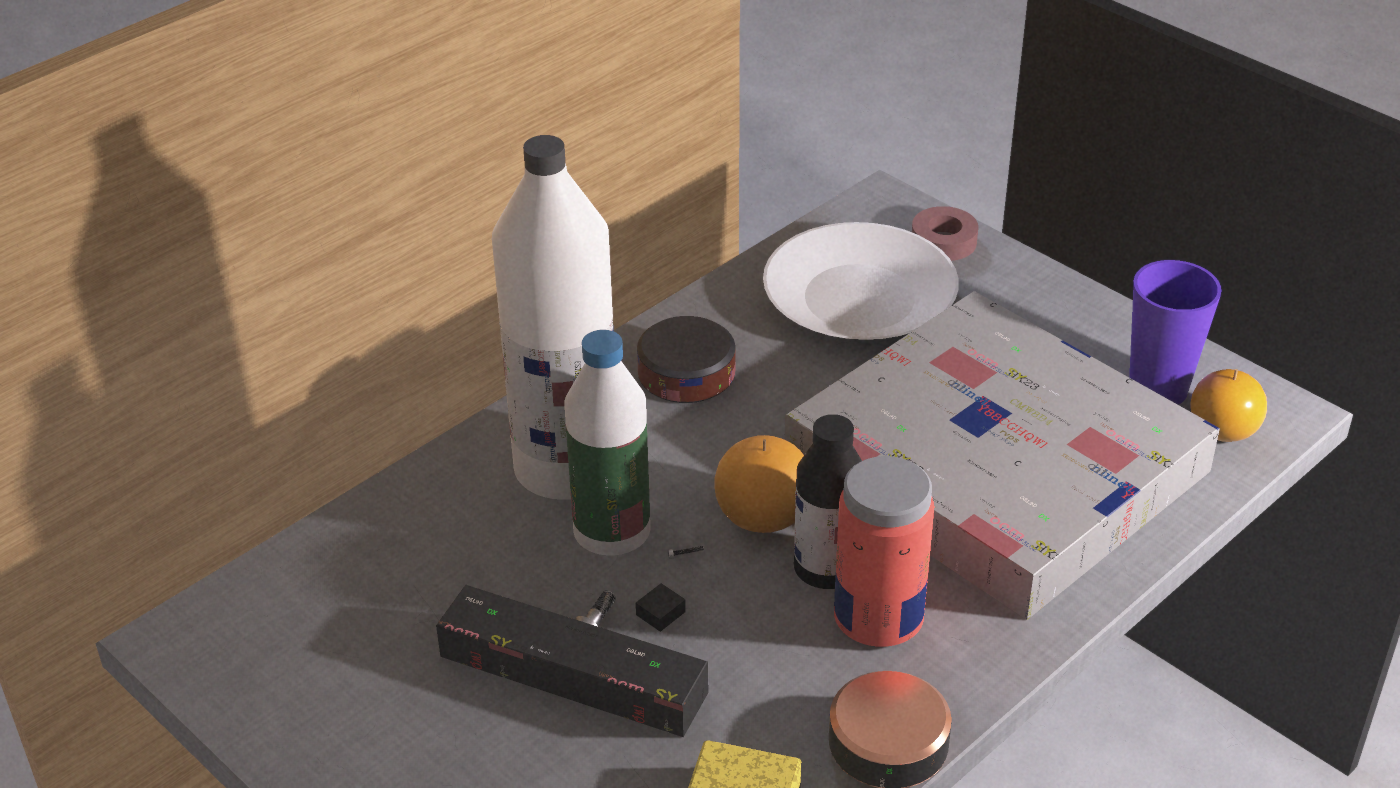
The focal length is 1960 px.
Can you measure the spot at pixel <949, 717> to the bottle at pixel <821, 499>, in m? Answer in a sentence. The bottle at pixel <821, 499> lies at a distance from the spot at pixel <949, 717> of about 0.19m.
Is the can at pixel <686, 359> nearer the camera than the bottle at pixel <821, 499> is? No.
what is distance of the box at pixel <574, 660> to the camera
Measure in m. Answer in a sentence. The z-distance from the camera to the box at pixel <574, 660> is 1.41m.
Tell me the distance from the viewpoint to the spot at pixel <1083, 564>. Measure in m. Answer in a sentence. From the lens, the spot at pixel <1083, 564> is about 1.51m away.
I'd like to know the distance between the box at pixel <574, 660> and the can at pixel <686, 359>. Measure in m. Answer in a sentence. Measured in 3D, the distance from the box at pixel <574, 660> to the can at pixel <686, 359> is 0.35m.
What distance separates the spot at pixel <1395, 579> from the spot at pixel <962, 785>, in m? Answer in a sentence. The spot at pixel <1395, 579> and the spot at pixel <962, 785> are 0.53m apart.
